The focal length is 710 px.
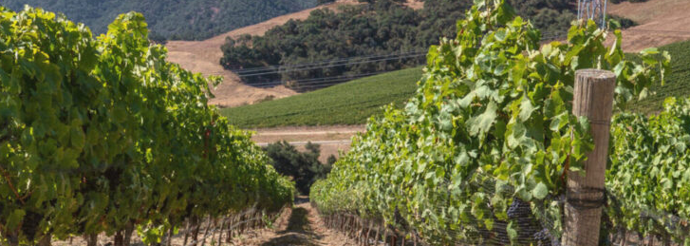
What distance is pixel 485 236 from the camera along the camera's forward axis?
543 centimetres

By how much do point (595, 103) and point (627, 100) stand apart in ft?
2.25

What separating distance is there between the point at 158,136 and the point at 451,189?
3.32 m

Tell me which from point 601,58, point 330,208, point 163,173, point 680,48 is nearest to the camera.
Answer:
point 601,58

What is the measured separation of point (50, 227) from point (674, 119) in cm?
929

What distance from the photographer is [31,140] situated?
401 centimetres

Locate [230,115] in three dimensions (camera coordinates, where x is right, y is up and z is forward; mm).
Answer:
(-11797, 766, 71665)

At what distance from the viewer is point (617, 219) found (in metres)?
4.68

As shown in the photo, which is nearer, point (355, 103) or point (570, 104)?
point (570, 104)

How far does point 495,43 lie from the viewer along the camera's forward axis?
536 centimetres

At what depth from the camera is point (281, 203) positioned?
35475 millimetres

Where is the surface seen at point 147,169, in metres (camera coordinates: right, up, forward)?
(-2.01, -0.47, 7.03)

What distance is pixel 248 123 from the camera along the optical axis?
66932mm

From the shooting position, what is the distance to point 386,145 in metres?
9.89

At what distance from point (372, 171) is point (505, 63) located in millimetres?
7278

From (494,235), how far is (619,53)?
1.68m

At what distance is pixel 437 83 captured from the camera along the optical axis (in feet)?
21.2

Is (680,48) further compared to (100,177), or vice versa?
(680,48)

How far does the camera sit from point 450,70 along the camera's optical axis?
6.49 meters

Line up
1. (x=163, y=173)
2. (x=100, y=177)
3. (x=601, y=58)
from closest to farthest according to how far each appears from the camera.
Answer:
(x=601, y=58) < (x=100, y=177) < (x=163, y=173)

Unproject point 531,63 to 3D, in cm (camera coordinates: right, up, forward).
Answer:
(112, 36, 447)

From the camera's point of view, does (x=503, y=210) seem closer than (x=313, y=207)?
Yes

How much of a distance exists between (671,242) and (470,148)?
33.3 ft
